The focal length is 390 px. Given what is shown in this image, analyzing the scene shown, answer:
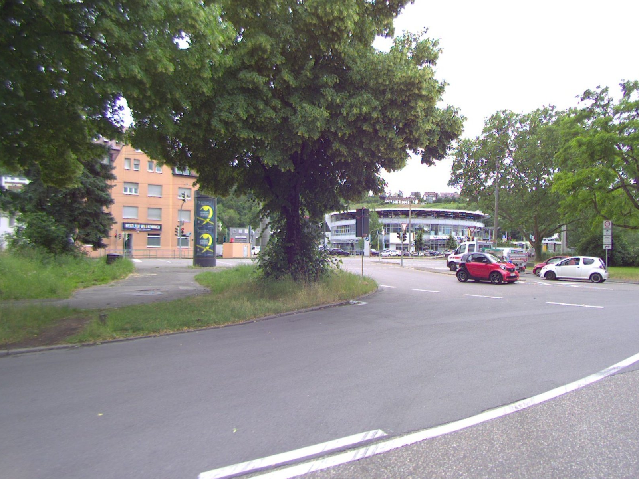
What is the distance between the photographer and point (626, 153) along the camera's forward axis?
25773 mm

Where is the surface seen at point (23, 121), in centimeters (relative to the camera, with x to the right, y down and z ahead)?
(-708, -273, 994)

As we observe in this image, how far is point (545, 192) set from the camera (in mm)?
40474

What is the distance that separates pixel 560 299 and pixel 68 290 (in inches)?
620

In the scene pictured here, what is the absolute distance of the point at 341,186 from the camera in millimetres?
14848

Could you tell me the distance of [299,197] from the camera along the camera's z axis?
55.8ft

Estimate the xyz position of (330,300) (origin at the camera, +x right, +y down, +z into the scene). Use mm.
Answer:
(334, 1723, 11473)

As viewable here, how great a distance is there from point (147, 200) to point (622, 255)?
61043 mm

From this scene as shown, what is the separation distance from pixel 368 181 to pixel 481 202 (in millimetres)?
35466

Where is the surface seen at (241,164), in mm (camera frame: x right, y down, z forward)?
(-2783, -2583, 14271)

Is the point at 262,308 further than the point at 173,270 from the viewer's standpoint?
No

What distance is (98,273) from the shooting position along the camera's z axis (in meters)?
18.2

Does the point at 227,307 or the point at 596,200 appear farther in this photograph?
the point at 596,200

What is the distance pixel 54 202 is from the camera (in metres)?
22.1

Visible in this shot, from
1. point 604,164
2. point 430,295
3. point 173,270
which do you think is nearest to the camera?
point 430,295

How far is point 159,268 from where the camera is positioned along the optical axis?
22.5 metres

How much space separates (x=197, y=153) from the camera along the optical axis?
13554 millimetres

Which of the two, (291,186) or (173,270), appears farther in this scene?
(173,270)

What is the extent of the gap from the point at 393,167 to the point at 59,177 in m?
10.5

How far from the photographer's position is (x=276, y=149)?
1091 centimetres

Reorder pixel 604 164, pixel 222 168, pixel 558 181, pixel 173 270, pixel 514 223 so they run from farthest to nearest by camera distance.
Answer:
pixel 514 223 > pixel 558 181 > pixel 604 164 > pixel 173 270 > pixel 222 168

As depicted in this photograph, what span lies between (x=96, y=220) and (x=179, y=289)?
37.9ft

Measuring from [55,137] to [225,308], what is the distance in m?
6.41
